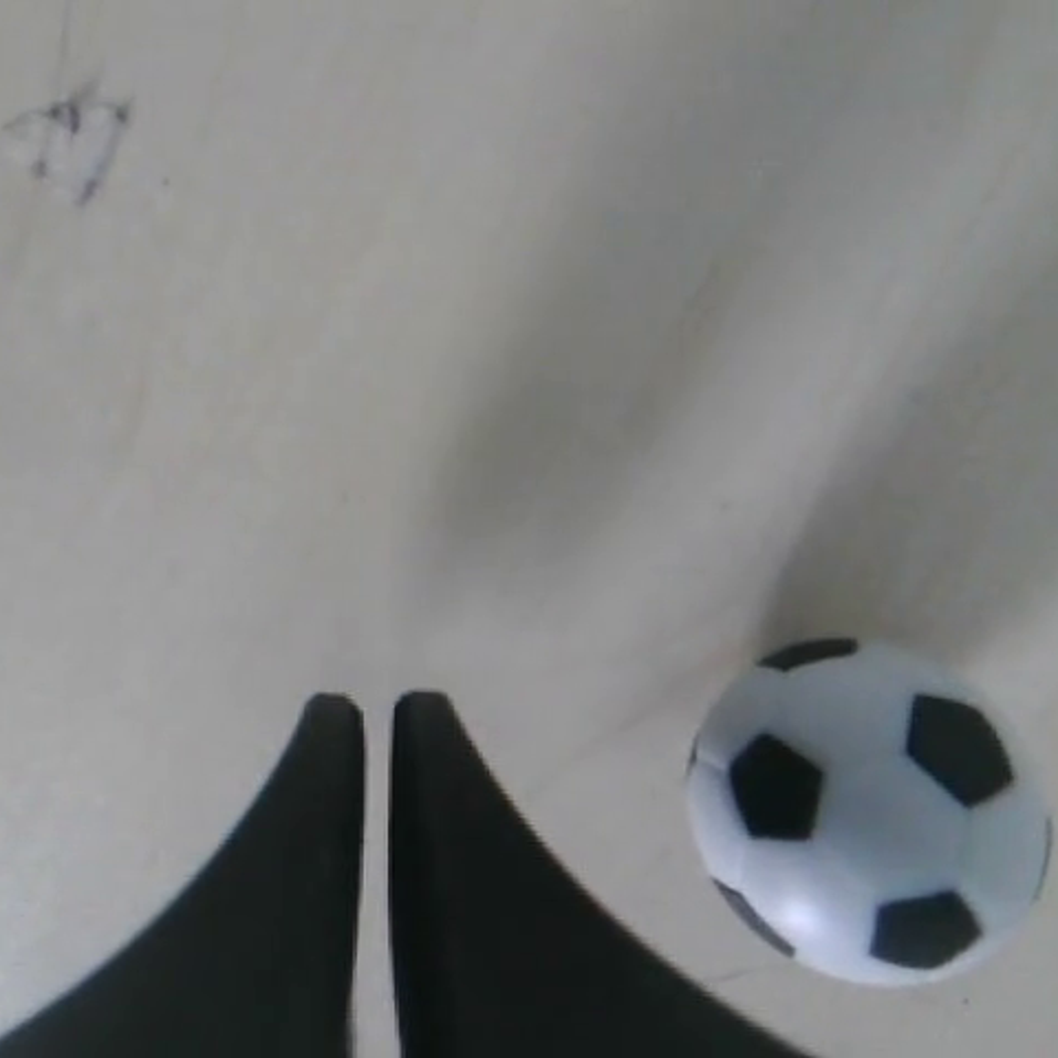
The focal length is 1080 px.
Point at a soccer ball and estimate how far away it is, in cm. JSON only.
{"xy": [871, 825], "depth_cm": 10.3}
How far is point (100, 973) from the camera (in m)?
0.068
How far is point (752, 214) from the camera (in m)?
0.113
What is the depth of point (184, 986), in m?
0.065
